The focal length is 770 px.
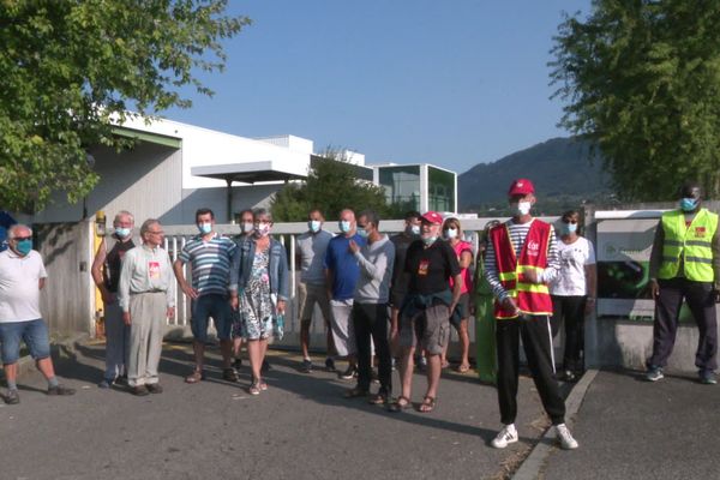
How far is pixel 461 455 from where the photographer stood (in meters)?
5.84

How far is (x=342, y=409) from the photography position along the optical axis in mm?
7410

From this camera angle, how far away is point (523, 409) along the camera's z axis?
7293mm

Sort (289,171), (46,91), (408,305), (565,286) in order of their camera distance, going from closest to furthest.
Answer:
(408,305) < (565,286) < (46,91) < (289,171)

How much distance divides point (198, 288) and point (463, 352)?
321 centimetres

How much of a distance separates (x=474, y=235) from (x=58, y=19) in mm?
6218

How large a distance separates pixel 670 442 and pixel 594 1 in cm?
1722

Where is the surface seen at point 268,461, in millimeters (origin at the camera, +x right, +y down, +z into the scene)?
(-690, 1664, 5789)

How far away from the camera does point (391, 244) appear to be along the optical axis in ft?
25.6

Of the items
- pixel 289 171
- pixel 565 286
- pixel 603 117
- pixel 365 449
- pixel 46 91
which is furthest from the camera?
pixel 289 171

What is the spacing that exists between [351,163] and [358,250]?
2111cm

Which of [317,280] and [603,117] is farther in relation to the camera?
[603,117]

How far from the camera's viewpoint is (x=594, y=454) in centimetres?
568

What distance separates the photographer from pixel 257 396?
26.5 feet

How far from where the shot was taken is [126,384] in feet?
29.2

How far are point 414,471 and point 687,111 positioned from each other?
630 inches

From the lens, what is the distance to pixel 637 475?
5176mm

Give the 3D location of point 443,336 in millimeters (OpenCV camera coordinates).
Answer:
(774, 897, 7152)

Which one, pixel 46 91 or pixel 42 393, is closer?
pixel 42 393

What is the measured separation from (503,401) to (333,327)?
2.81 m

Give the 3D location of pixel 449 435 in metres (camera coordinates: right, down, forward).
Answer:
(0.74, 1.62, 6.41)

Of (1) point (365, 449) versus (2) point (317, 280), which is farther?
(2) point (317, 280)

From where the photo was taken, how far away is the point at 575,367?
347 inches
